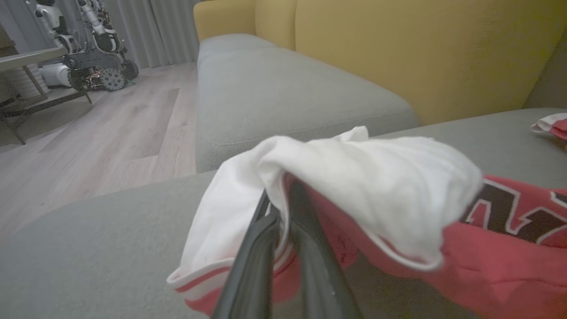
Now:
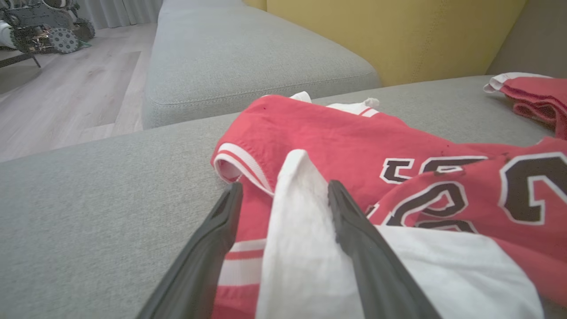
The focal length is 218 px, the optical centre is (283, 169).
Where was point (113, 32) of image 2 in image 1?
[154, 71]
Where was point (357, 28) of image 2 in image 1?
[389, 67]
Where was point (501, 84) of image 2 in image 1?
[550, 125]
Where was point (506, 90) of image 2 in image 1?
[556, 131]
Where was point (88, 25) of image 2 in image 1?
[133, 66]
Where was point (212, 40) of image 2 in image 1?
[256, 84]
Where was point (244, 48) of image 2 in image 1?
[286, 91]
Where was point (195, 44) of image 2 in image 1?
[240, 87]
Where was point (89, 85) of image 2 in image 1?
[135, 119]
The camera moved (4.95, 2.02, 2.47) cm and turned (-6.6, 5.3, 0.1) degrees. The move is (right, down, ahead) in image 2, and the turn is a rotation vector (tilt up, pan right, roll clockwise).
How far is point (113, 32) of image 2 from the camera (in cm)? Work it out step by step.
In image 1: (154, 71)
Lens distortion: too large to triangulate
Depth by eye ≈ 229.9 cm
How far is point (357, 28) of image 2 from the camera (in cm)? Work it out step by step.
In image 1: (389, 67)
Lens distortion: small
With the camera's turn undone = (389, 67) rotated by (6.6, -5.3, -0.1) degrees = (371, 39)
Shift in x = 371 − 357 = 14 px
Pixels from centre = 371 − 283 = 88 px
Depth = (focal length × move right − pixels from centre × move ahead) / shift = (218 × 4.95 − 88 × 2.47) / 14 = (1079.1 − 217.36) / 14 = 861.74 / 14 = 61.6 cm
